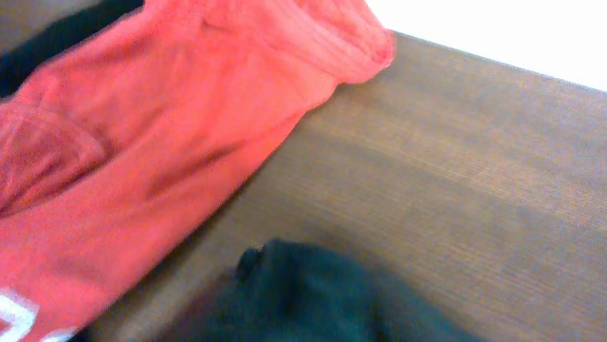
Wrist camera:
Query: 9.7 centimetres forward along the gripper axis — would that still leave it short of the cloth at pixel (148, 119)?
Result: Yes.
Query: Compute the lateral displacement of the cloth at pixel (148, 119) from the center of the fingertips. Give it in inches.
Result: 4.2 inches to the left.
